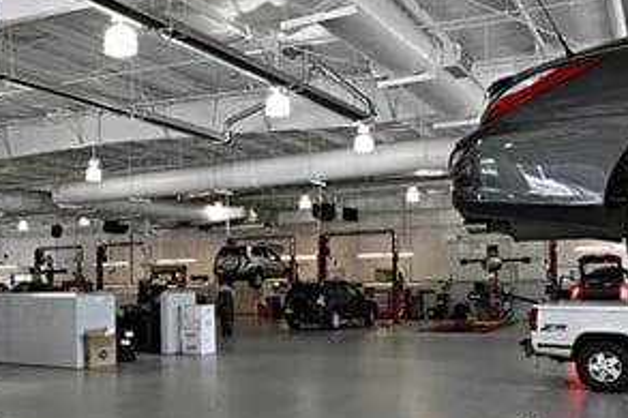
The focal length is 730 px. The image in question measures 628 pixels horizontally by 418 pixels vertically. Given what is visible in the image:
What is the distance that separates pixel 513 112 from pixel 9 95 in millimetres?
10791

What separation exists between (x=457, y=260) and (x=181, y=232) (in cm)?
1136

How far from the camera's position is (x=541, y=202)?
3.20m

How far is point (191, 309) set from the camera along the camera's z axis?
13.4 meters

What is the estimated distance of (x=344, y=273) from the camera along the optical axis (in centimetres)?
2801

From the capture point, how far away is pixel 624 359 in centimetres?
888

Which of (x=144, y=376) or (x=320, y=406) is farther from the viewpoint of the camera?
(x=144, y=376)

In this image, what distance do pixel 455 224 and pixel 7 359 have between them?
18404 millimetres

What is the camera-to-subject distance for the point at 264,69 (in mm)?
8508

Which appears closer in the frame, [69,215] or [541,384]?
[541,384]

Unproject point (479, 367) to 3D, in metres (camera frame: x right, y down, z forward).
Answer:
(2.41, 2.39, 11.36)

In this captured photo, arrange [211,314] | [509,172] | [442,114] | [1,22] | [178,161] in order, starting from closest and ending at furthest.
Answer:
[509,172] → [1,22] → [442,114] → [211,314] → [178,161]

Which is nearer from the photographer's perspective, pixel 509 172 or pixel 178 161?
pixel 509 172

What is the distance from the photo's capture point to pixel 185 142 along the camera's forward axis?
16359mm

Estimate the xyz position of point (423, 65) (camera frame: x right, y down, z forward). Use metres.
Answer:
(1.12, -1.51, 8.46)

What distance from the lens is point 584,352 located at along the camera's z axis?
9028mm

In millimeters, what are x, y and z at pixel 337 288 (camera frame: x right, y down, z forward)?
(587, 2184, 20333)

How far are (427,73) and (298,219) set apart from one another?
21.0 m

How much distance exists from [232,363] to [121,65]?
502cm

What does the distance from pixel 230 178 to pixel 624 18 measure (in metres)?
8.79

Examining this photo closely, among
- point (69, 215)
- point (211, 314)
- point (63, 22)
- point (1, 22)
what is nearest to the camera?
point (1, 22)

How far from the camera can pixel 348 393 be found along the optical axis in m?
8.60

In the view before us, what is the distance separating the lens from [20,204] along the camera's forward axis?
20365mm
